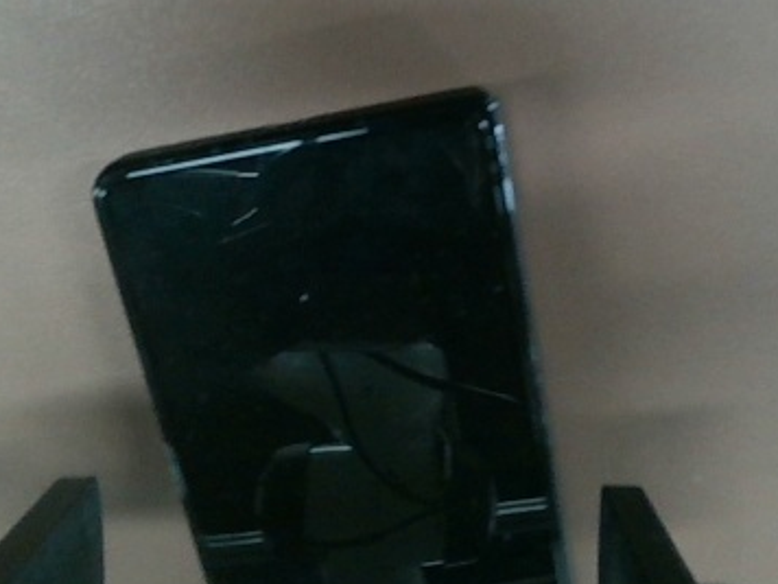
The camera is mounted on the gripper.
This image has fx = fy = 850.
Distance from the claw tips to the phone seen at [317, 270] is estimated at 5.1 centimeters.
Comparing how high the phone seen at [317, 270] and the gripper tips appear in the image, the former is higher.
